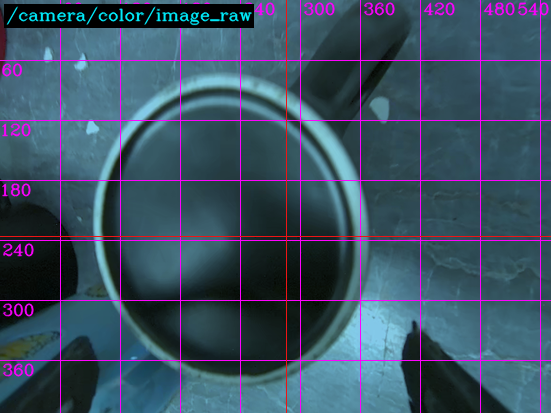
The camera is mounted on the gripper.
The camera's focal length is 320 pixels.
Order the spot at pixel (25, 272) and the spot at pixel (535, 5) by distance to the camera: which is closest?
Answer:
spot at pixel (535, 5)
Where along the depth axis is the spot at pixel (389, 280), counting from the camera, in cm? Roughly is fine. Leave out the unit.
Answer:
18
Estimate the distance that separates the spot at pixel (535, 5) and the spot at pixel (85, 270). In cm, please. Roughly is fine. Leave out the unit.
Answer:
29
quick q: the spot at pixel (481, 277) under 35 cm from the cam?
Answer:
yes
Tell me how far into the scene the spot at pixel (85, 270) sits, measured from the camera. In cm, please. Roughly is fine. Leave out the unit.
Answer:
22
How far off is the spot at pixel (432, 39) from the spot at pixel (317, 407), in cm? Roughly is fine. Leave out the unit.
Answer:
19
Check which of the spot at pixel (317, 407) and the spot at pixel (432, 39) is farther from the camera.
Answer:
spot at pixel (317, 407)
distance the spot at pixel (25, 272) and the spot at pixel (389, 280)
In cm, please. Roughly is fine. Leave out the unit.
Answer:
21
